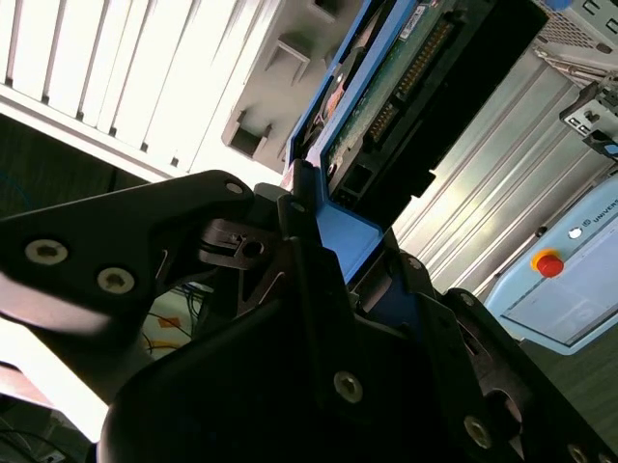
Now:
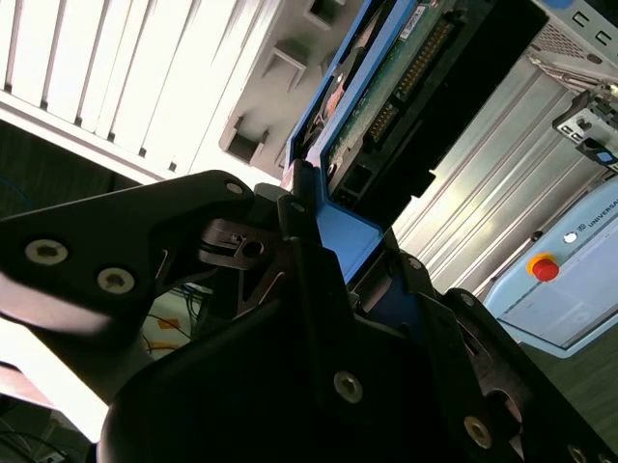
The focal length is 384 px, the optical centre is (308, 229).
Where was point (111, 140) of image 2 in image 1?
[113, 135]
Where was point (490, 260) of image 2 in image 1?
[490, 260]
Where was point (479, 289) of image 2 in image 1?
[481, 287]
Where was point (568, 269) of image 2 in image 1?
[572, 265]
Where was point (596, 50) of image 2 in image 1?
[606, 39]
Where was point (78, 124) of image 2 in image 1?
[80, 119]
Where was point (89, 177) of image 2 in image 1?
[89, 175]
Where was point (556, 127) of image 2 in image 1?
[563, 120]
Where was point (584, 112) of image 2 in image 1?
[592, 103]
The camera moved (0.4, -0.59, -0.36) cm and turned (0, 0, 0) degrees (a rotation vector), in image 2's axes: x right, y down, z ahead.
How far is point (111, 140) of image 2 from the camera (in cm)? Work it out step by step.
In image 1: (113, 135)
Lens distortion: small
Corrected for the turn = (113, 135) rotated by (0, 0, 0) degrees = (113, 135)
Parallax in y = 135 - 140 = -5 px, too small to triangulate
Depth by eye ≈ 47.2 cm
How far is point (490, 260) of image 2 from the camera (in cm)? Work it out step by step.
In image 1: (490, 260)
Lens distortion: small
Corrected for the turn = (490, 260) rotated by (0, 0, 0) degrees = (490, 260)
Parallax in x = 490 - 490 = 0 px, too small to triangulate
Depth by eye ≈ 55.8 cm
